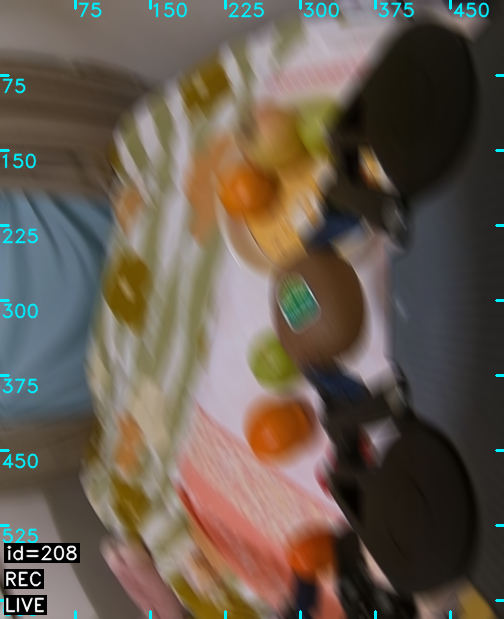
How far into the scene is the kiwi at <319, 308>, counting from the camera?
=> about 118 mm
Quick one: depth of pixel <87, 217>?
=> about 1263 mm
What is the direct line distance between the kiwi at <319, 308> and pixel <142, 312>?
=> about 854 mm
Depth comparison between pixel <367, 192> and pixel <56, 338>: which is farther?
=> pixel <56, 338>
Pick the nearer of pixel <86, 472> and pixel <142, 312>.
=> pixel <142, 312>
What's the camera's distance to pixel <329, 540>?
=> about 131 mm
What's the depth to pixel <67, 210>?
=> about 1178 mm
